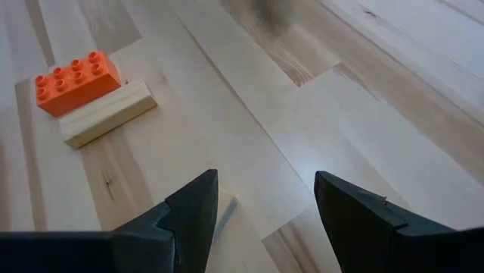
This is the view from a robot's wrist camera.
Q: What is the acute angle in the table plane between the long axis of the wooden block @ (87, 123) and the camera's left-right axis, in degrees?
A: 28
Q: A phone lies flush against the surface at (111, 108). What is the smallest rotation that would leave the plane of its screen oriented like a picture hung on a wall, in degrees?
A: 88
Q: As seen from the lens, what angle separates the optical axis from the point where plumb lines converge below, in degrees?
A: 28
